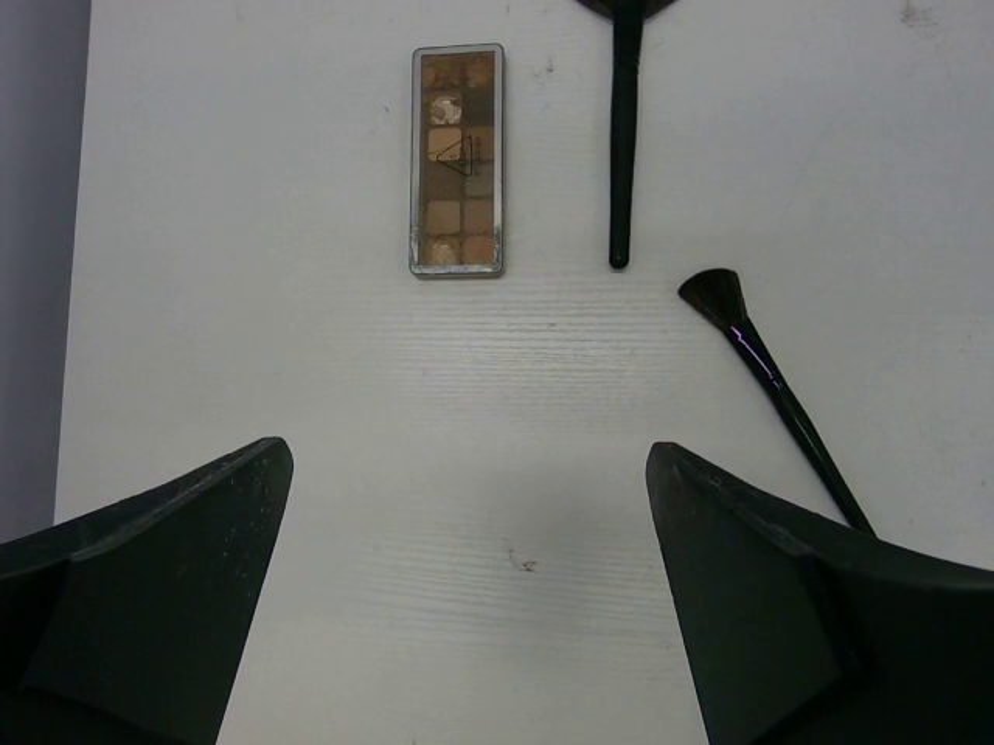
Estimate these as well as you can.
From the hand's current position, the pink-brown palette located at (x=457, y=160) is to the left.
From the hand's current position, the black brush located at (x=625, y=138) is to the right.
The approach-axis offset between the TCP and the pink-brown palette located at (x=457, y=160) is 224 millimeters.
The depth of the black brush located at (x=625, y=138) is 321 millimeters.
